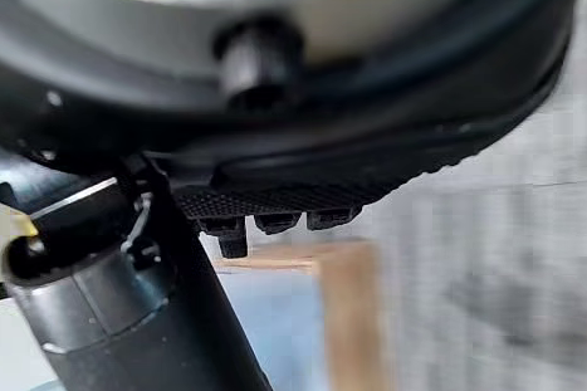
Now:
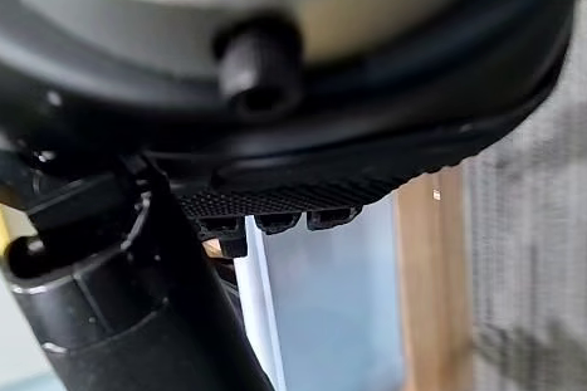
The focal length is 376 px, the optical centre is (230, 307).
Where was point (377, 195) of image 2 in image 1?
on the gripper
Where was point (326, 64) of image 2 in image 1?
on the gripper
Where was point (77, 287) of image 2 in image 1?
on the gripper
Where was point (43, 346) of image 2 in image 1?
on the gripper
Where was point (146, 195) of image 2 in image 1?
on the gripper
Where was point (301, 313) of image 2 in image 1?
out of view
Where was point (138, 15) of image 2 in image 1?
on the gripper
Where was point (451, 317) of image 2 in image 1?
out of view
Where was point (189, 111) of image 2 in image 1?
on the gripper
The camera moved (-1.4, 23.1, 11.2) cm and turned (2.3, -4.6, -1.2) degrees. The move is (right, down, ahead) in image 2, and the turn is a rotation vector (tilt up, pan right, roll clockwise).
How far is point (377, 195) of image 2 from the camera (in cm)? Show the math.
In image 1: it moves with the camera, so can't triangulate
Estimated depth ≈ 8.8 cm
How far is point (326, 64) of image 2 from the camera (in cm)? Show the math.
In image 1: it moves with the camera, so can't triangulate
Estimated depth ≈ 4.8 cm
